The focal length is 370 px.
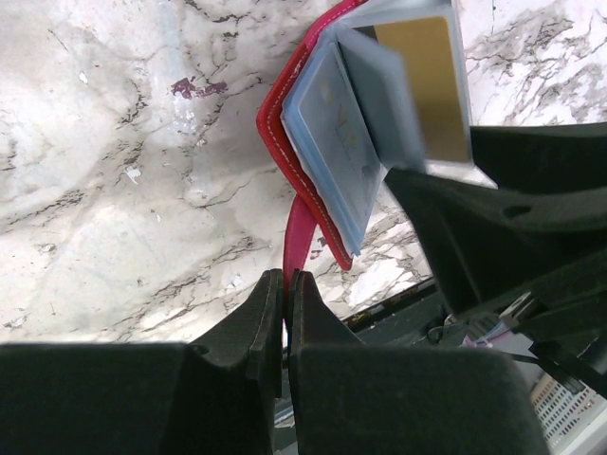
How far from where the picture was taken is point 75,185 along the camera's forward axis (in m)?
0.165

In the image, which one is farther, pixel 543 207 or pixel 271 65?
pixel 271 65

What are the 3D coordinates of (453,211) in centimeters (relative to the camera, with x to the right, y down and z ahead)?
(6.3, -0.9, 15.9)

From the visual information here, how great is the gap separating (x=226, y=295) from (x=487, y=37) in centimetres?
24.0

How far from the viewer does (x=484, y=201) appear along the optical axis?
0.460 ft

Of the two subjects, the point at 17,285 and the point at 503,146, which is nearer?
the point at 17,285

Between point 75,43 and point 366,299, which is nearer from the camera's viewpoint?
point 75,43

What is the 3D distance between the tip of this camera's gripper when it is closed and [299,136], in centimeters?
5.8

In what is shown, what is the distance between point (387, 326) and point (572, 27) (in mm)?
291

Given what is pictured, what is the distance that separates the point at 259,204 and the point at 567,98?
296 mm

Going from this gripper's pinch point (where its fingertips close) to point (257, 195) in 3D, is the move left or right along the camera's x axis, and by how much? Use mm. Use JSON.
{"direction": "left", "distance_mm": 22}

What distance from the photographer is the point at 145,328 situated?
0.224 meters

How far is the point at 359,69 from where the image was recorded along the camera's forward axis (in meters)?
0.174

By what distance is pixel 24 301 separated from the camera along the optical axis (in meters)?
0.179

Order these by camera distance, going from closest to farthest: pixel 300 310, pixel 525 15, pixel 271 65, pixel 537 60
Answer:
pixel 300 310 → pixel 271 65 → pixel 525 15 → pixel 537 60

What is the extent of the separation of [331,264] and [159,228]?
130 mm

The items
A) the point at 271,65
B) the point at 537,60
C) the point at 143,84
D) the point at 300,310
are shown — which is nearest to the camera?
the point at 300,310

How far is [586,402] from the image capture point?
75.3 centimetres

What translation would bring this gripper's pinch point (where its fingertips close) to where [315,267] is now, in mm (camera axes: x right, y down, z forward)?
(13, 7, 122)

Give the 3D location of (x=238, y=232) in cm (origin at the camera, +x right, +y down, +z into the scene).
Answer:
(-4.1, 0.0, 22.2)

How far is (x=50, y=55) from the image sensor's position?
0.138 metres

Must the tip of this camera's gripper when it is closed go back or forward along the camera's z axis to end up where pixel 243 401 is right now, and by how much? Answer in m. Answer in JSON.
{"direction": "back", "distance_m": 0.097}

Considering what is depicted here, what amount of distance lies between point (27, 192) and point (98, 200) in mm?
27

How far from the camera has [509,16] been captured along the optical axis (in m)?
0.241

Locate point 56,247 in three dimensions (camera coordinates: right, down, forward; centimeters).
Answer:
(-11.8, 0.7, 17.4)

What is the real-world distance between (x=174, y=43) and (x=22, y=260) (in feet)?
0.393

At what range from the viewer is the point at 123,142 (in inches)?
6.52
